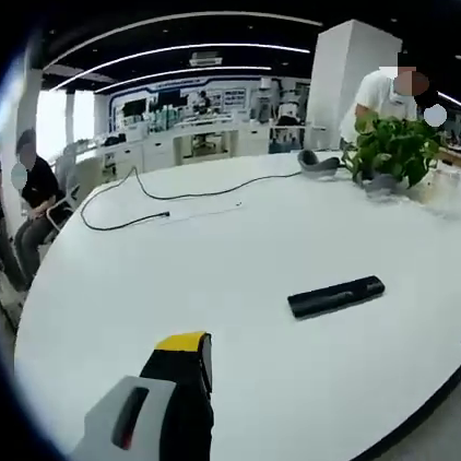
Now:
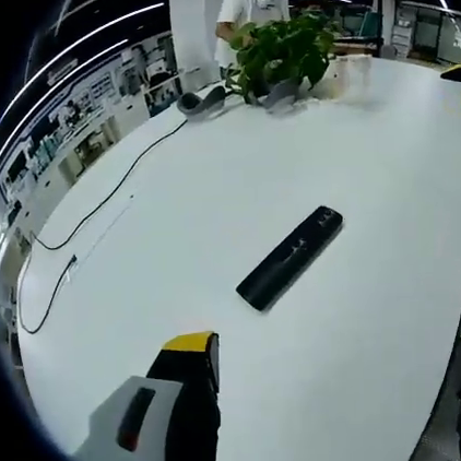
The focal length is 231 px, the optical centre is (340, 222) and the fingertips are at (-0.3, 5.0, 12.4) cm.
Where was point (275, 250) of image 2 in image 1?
[327, 288]
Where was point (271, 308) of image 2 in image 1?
[306, 319]
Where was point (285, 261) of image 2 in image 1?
[331, 297]
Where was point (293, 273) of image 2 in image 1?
[333, 306]
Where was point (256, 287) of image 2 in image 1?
[301, 304]
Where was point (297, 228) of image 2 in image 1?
[349, 282]
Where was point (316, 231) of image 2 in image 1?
[362, 289]
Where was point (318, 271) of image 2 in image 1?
[353, 313]
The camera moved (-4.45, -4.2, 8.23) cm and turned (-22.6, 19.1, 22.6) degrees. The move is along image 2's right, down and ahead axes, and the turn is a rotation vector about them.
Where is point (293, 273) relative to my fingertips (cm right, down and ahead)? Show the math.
Match in image 1: (333, 306)
Lens distortion: too large to triangulate
Estimated depth ≈ 24.0 cm
Right of the camera ≈ -5.1 cm
Down from the camera ≈ 5.4 cm
Offset = (right, down, depth) - fingertips = (-5.1, 5.4, 24.0) - (-0.3, 5.0, 12.4) = (-4.8, 0.4, 11.6) cm
Between the fingers? no
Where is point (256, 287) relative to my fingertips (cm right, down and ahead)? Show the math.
Match in image 1: (301, 304)
Lens distortion: small
Without the rotation = (301, 304) rotated by (22.6, -19.1, -22.6) degrees = (240, 239)
Disparity in y = 239 - 287 = -48 px
Pixels from centre = 239 - 222 = 17 px
Depth = (focal length · move down - pixels from centre · move ahead) / disparity = (231 · (-4.2) - 17 · 8.23) / (-48) = (-970.2 - 139.91) / (-48) = -1110.11 / (-48) = 23.1 cm
Right of the camera ≈ -9.1 cm
Down from the camera ≈ 7.0 cm
Offset = (right, down, depth) - fingertips = (-9.1, 7.0, 23.1) - (-0.3, 5.0, 12.4) = (-8.8, 2.0, 10.7) cm
Between the fingers? no
